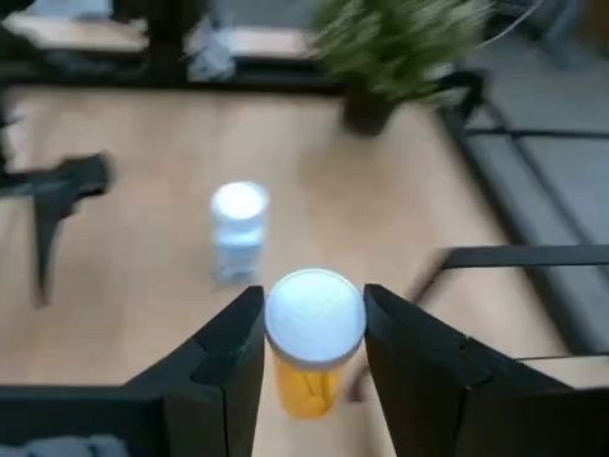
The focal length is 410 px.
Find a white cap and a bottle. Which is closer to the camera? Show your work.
White cap: at (314, 306), depth ≈ 10.3 cm
Bottle: at (240, 197), depth ≈ 31.8 cm
Depths: 10.3 < 31.8
Answer: white cap
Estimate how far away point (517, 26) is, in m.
2.830
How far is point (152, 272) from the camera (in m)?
0.365
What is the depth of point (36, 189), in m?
0.270
